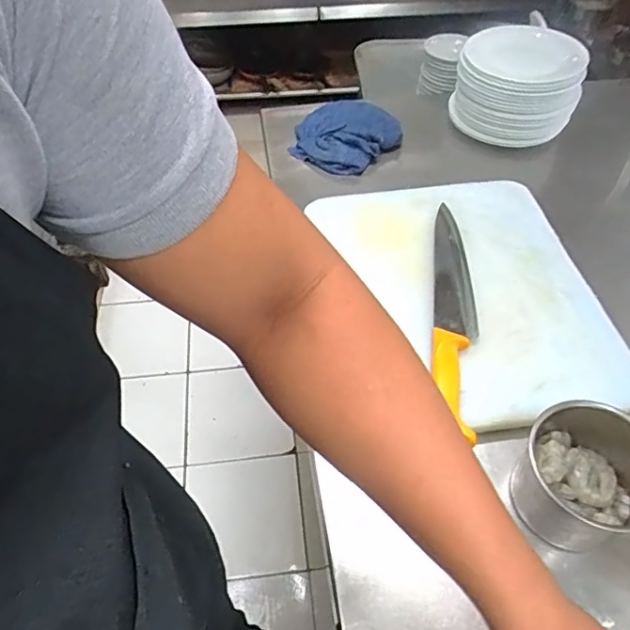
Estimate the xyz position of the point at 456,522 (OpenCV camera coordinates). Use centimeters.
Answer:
(8.4, 12.3, 31.9)

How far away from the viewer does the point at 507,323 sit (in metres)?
0.639

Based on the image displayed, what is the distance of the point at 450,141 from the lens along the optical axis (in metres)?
0.998

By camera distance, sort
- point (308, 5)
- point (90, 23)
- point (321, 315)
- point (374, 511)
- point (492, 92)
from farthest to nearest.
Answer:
point (308, 5) > point (374, 511) > point (492, 92) > point (321, 315) > point (90, 23)

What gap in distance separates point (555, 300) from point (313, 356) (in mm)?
448

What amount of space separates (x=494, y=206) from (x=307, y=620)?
1.026 meters

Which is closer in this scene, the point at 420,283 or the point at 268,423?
the point at 420,283

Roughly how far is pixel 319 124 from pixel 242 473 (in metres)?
1.004

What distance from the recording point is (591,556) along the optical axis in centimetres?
49.9

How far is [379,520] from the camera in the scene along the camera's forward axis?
3.907ft

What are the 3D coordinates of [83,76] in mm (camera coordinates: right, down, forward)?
(-81, -83, 188)

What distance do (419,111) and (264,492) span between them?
3.457 feet

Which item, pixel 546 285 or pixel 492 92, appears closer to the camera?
pixel 546 285

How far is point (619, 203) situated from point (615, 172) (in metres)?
0.059

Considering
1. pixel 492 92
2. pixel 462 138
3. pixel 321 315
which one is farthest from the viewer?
pixel 462 138

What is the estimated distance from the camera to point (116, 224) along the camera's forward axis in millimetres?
234

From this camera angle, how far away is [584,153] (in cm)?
86.8

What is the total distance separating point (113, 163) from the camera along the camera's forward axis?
0.695ft

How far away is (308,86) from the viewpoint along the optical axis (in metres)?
2.410

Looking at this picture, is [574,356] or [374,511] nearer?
[574,356]

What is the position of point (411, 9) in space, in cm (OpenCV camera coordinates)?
(36.9, -116.7, 205.2)

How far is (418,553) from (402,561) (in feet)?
0.128

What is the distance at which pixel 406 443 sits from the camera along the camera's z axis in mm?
324
